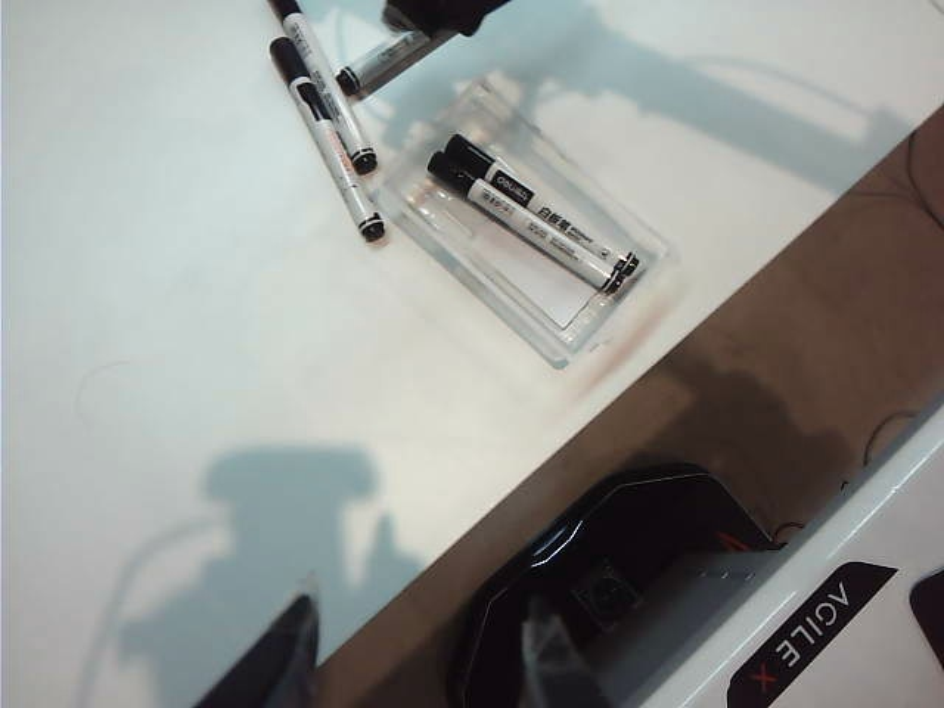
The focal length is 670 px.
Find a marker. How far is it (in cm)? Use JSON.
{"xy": [283, 52], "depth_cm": 43.2}
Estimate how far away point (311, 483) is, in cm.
39.5
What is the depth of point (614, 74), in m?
0.47
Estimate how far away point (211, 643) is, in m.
0.37
